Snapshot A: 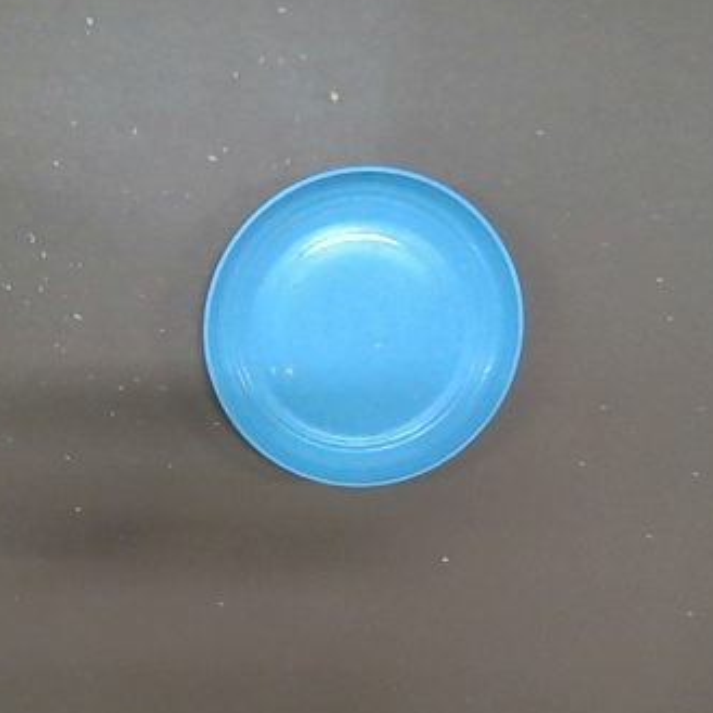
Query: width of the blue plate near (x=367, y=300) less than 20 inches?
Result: Yes.
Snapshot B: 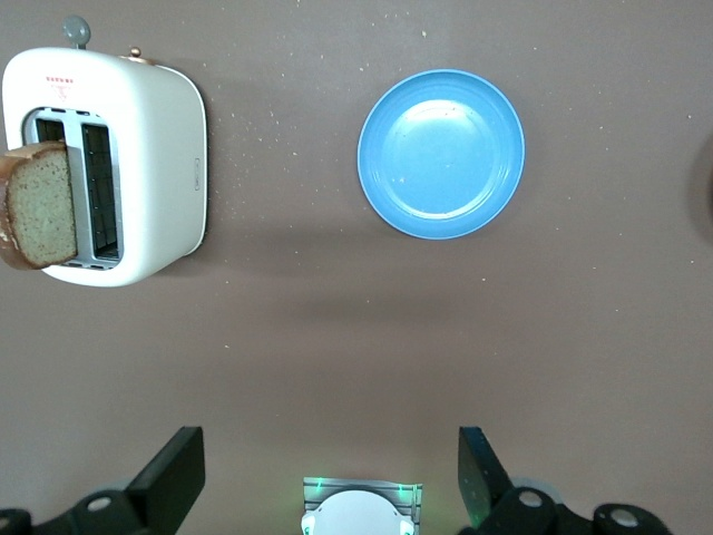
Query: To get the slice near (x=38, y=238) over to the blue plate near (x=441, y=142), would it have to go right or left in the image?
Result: right
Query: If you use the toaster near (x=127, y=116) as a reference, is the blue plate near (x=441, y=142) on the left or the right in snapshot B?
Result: right
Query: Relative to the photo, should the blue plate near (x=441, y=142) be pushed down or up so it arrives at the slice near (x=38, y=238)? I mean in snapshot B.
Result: down
